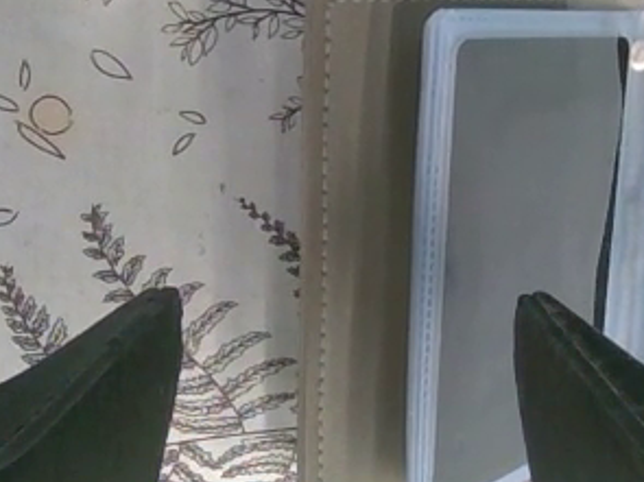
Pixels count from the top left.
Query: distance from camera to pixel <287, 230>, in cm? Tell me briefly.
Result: 19 centimeters, roughly.
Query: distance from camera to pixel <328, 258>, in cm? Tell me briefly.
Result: 17 centimeters, roughly.
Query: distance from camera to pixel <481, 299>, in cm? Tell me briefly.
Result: 17 centimeters, roughly.
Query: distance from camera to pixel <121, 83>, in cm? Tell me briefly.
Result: 17 centimeters, roughly.
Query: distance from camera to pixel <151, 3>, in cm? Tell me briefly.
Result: 17 centimeters, roughly.
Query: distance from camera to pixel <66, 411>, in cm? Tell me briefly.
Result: 10 centimeters, roughly.
